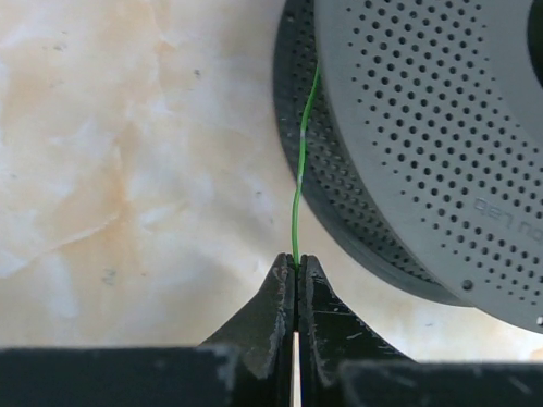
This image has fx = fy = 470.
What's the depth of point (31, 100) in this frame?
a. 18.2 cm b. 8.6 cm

a

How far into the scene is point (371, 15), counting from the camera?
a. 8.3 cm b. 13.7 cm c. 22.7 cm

b

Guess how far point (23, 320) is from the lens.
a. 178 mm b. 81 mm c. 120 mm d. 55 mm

a

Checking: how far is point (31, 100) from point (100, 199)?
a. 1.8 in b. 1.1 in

a

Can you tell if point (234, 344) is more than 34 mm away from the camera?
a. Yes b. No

a

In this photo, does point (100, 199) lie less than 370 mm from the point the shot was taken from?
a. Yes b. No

a

